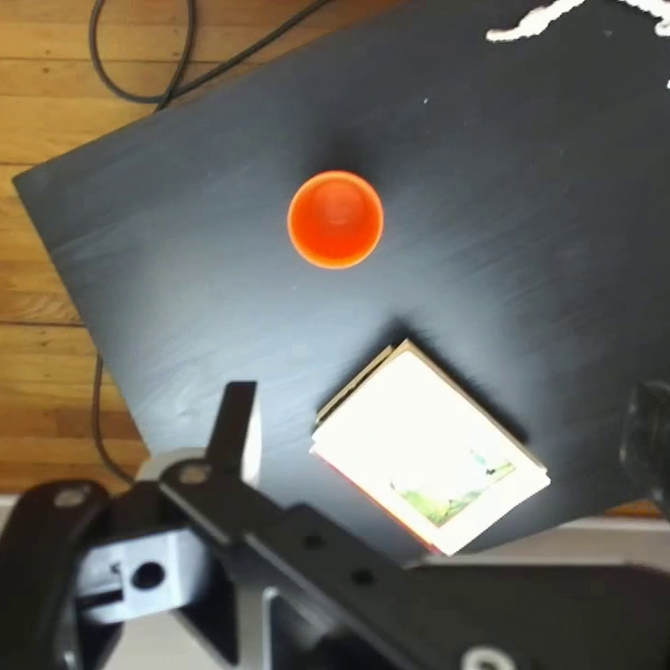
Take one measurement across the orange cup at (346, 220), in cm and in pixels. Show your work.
Physical size ≈ 8.2 cm
Edges: (288, 220), (382, 220)
Size in the image = 382 - 288 = 94 px
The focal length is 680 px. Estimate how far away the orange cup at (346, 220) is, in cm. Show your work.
Distance = focal length × physical size / size in the image = 680 × 8.2 / 94 = 59.3 cm
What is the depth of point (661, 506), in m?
0.144
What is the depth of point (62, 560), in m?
0.093
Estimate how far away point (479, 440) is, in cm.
67.7
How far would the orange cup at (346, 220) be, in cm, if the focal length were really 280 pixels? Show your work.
Distance = focal length × physical size / size in the image = 280 × 8.2 / 94 = 24.4 cm
